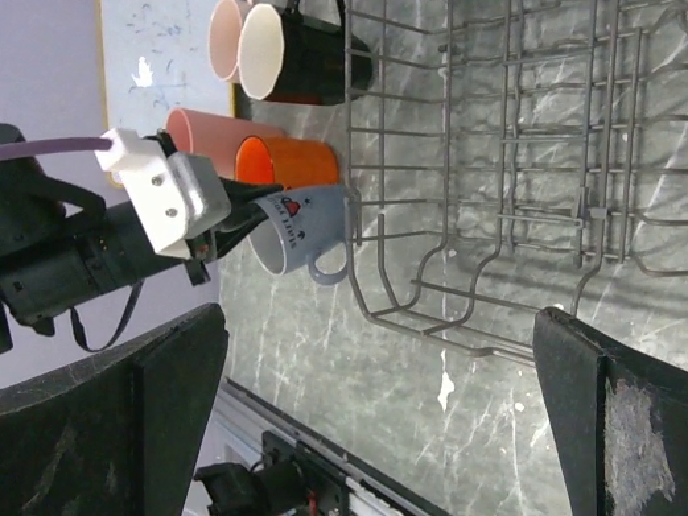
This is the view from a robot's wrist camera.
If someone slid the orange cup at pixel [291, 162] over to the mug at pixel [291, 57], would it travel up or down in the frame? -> up
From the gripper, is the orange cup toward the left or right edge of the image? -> left
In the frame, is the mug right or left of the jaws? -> left
